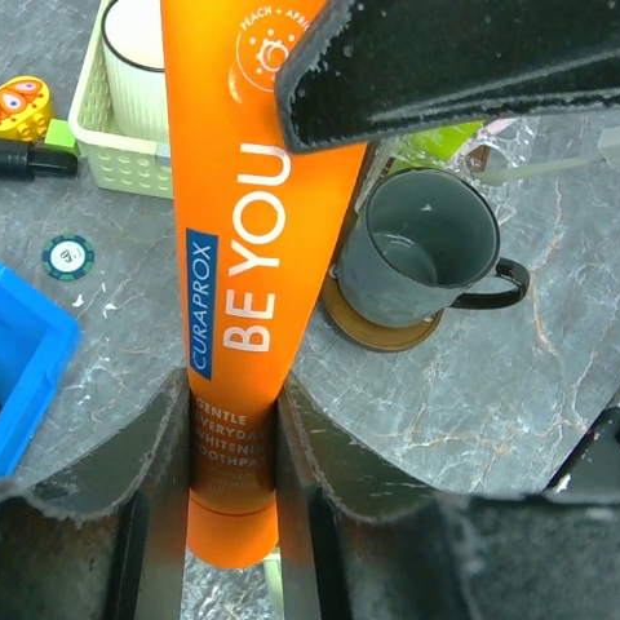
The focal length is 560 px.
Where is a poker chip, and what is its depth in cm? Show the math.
Location: (69, 256)
Edges: (41, 258), (93, 258)
Size in the image = 93 - 41 = 52 px
Real size ≈ 4.0 cm
Distance from the camera = focal length * real size / size in the image = 560 * 4.0 / 52 = 43.1 cm
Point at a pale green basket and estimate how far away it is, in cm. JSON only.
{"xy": [119, 149], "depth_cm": 39.0}
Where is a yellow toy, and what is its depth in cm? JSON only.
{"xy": [12, 106], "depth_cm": 45.3}
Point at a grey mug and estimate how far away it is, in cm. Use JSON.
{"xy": [420, 244], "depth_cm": 43.8}
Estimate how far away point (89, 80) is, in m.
0.416
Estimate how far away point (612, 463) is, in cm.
43.7
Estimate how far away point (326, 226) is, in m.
0.108
